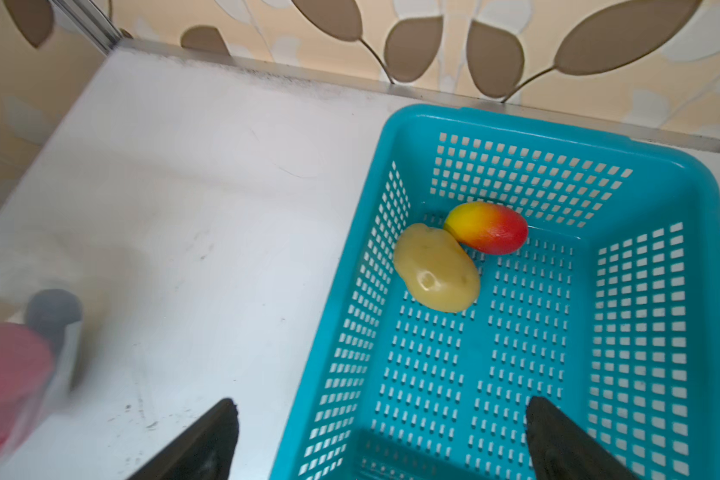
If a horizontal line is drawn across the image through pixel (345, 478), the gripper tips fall above it.
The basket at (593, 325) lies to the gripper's right.
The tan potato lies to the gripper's right.
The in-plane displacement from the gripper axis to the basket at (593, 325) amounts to 208 mm to the right and 100 mm down.
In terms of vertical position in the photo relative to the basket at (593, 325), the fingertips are further down.
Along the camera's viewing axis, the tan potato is 268 mm out.
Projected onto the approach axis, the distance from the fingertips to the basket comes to 158 mm.
